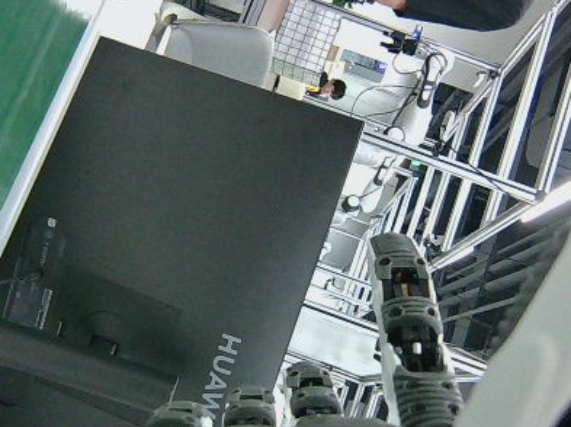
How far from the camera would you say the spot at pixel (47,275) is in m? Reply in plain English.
Maybe 0.559 meters.
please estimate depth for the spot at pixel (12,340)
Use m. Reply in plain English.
The camera is 0.480 meters from the spot at pixel (12,340).
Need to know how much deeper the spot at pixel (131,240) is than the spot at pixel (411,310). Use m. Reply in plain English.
About 0.358 meters.
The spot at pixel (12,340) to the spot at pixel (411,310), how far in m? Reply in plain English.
Best guess: 0.375 meters.
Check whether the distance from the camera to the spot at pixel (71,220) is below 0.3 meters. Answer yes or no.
No
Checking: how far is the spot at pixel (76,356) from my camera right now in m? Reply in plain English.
Looks like 0.486 meters.
